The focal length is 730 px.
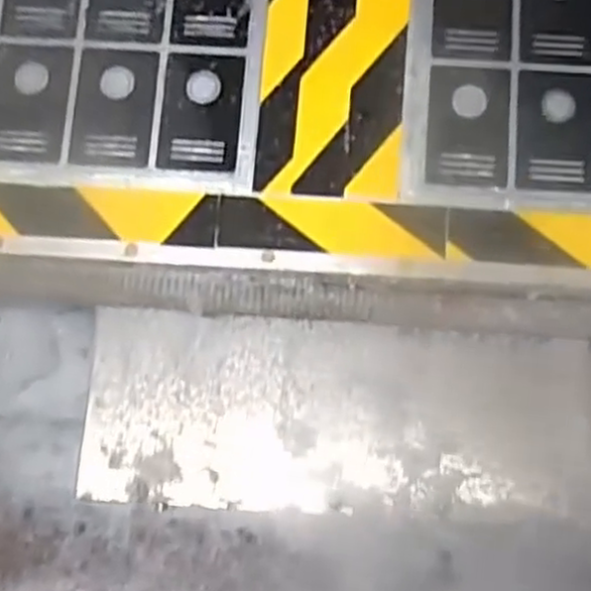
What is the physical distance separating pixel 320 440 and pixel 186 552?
208 mm

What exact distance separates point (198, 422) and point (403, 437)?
0.517 ft

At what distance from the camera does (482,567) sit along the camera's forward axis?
25.57 inches

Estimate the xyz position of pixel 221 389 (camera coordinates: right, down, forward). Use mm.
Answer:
(-56, 75, 566)

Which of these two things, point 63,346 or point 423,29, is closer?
point 423,29

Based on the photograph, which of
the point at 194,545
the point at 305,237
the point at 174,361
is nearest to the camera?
the point at 305,237

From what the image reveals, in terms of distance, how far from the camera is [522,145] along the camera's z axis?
52.8 cm

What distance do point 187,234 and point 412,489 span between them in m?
0.251

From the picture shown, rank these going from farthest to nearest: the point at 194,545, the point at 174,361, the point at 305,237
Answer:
the point at 194,545 → the point at 174,361 → the point at 305,237

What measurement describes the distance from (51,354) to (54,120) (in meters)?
0.251

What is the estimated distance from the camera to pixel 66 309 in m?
0.722

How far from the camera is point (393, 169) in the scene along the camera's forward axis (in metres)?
0.537

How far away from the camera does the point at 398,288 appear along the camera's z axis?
528mm

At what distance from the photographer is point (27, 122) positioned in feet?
1.864

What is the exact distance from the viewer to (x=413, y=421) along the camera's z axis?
21.57 inches

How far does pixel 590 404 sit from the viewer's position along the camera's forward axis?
21.24 inches

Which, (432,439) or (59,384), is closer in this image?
(432,439)

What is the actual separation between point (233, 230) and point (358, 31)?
179mm

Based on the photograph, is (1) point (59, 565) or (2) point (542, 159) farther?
(1) point (59, 565)

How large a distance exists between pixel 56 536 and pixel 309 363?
0.313 metres

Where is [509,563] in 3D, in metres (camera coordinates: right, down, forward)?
(0.199, 0.251, 0.648)

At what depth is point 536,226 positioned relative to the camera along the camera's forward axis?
51.7 centimetres

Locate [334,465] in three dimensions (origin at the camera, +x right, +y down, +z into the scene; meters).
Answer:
(0.031, 0.132, 0.547)
